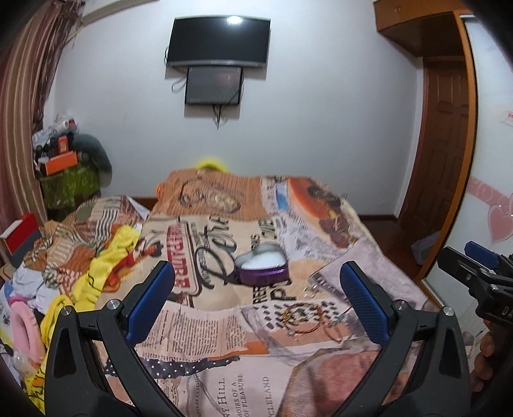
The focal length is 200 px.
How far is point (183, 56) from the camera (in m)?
1.025
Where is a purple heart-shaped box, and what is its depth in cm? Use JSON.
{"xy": [262, 267], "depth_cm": 32.8}
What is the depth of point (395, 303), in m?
0.063
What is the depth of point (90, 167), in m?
1.154
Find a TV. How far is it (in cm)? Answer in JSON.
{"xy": [234, 41], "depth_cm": 102.8}
